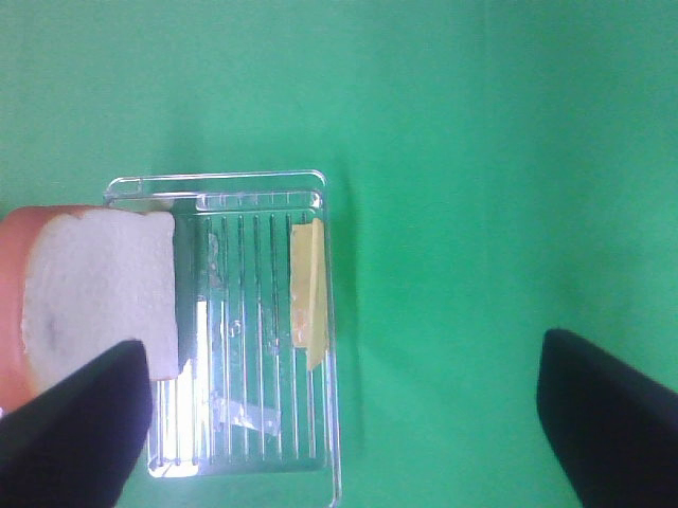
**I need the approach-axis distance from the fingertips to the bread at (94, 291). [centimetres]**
13.5 centimetres

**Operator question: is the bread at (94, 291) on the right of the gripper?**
Nope

